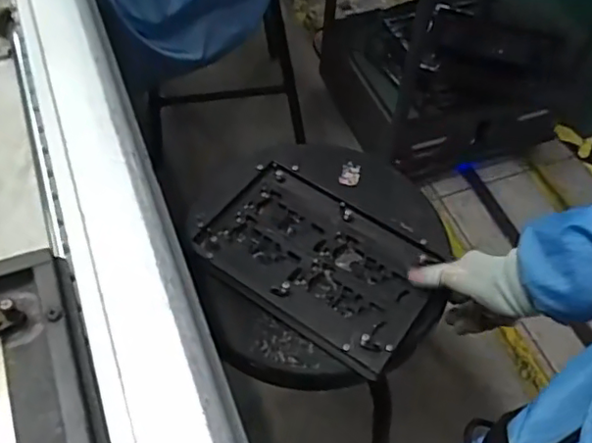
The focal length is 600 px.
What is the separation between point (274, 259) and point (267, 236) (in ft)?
0.11

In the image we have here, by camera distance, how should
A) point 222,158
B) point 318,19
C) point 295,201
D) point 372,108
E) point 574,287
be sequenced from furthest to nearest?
1. point 318,19
2. point 222,158
3. point 372,108
4. point 295,201
5. point 574,287

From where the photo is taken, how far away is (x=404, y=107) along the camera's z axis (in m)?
1.27

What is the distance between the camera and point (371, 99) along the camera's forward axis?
126.2 cm

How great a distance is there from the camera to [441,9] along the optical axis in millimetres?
1391

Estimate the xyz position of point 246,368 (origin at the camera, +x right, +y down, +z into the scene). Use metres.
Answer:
(-0.051, 0.152, 0.624)

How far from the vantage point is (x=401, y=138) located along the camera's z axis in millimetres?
1289

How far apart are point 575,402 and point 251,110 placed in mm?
1199

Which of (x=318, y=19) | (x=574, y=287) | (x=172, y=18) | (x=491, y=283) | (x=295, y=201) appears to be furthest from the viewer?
(x=318, y=19)

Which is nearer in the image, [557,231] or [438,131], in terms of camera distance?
[557,231]

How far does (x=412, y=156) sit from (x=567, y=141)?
1.542 feet

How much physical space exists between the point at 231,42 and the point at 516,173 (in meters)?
0.79

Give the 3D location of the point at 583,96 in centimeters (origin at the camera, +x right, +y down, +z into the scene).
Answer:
(70.9, -30.8, 147.9)

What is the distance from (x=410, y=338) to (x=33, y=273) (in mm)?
437

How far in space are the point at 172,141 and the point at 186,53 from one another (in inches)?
16.89

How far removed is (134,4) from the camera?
892mm

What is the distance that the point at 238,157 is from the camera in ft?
4.61

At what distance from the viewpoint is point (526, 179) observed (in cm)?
144.8

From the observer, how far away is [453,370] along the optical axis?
114.3 cm

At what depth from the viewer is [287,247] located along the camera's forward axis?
0.70 meters

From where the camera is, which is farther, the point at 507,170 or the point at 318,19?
the point at 318,19

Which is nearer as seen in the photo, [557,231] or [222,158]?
[557,231]

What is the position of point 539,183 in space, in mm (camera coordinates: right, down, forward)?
(587, -91, 1446)
